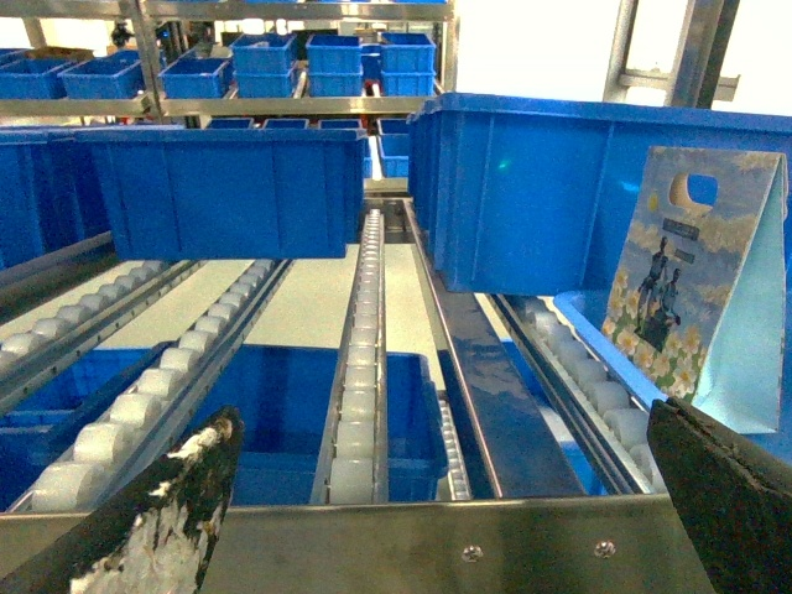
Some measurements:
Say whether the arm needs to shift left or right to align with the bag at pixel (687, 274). Right for the bag at pixel (687, 274).
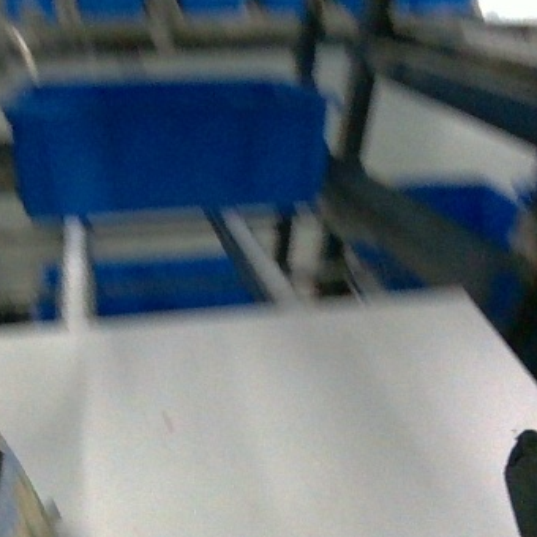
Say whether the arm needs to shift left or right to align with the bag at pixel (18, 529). Left for the bag at pixel (18, 529).
